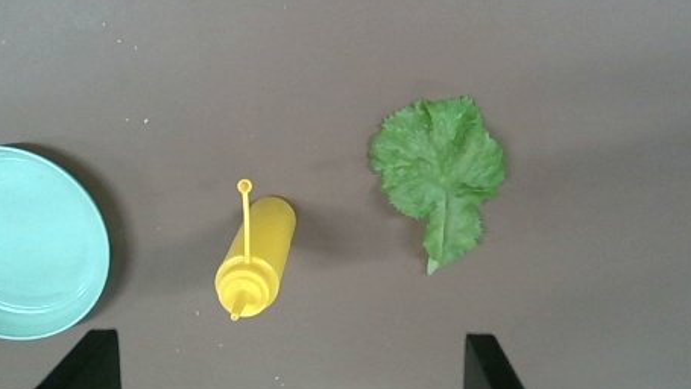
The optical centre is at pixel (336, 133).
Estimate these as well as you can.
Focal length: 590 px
Prompt: Report the 3D vector pointing from the gripper's fingertips to the yellow squeeze bottle. Axes: x right, y down, z forward. Units: cm.
Response: (-3.1, 0.9, 12.3)

Prompt: What is the position of the leaf in cm, measured from the camera along the axes x right, y down, z forward?
Response: (9.1, 2.2, 54.4)

